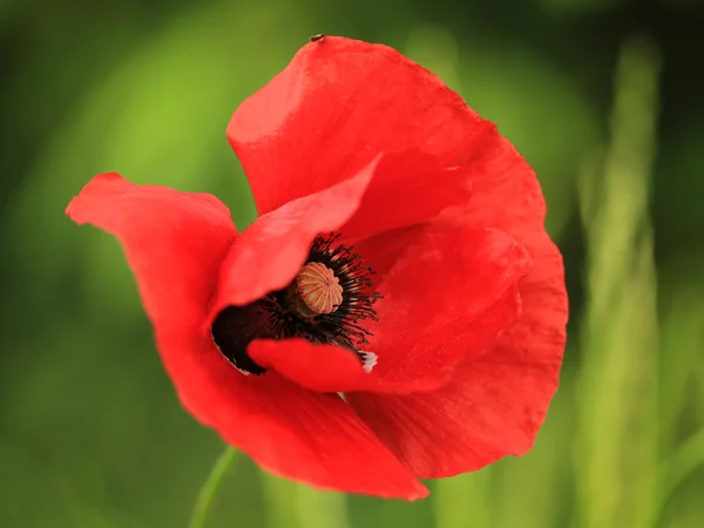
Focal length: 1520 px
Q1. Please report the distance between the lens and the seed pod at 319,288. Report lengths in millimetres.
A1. Relative to the camera, the seed pod at 319,288 sits at a depth of 251 millimeters.

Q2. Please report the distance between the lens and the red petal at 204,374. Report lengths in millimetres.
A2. Relative to the camera, the red petal at 204,374 sits at a depth of 220 millimeters.

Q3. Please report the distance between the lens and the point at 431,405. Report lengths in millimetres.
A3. Relative to the camera, the point at 431,405 sits at a depth of 256 millimeters.

